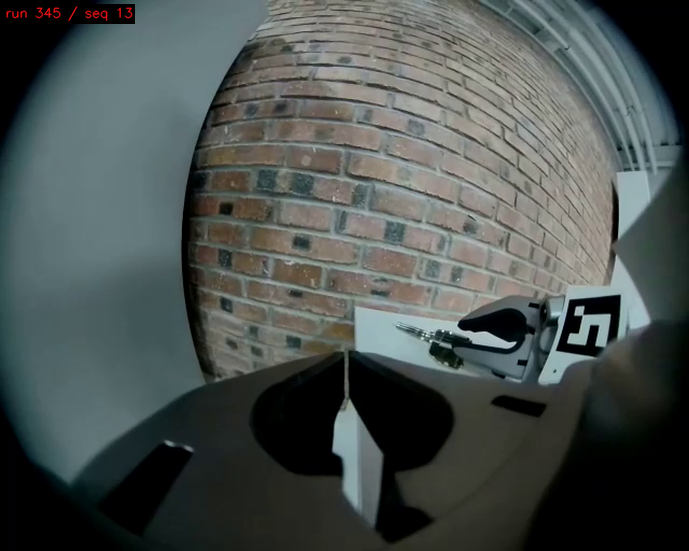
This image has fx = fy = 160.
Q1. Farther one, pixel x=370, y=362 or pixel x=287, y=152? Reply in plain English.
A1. Pixel x=287, y=152 is the more distant one.

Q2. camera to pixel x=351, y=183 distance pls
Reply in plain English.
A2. Pixel x=351, y=183 sits about 287 millimetres away.

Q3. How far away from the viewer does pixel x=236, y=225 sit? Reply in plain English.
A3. About 306 millimetres.

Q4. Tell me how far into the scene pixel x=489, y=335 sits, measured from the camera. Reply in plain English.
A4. 300 millimetres, roughly.

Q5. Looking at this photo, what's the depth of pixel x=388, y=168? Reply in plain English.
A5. Estimated at 279 millimetres.

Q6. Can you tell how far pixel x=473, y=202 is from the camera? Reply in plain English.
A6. Pixel x=473, y=202 sits about 289 millimetres away.

